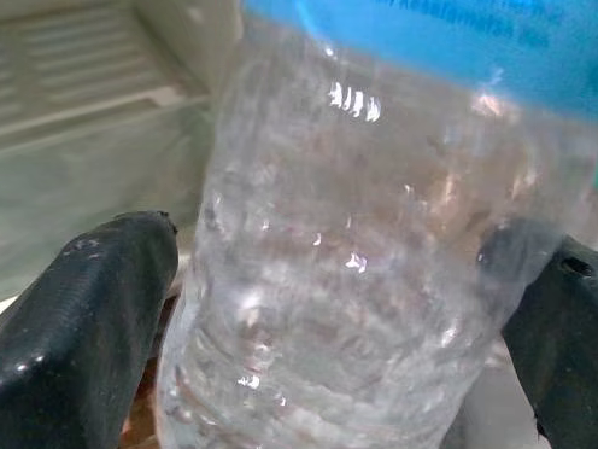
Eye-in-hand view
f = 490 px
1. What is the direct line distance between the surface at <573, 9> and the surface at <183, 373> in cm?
9.0
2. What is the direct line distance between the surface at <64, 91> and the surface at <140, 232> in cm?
57.0
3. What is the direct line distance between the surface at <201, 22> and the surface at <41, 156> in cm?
24.2
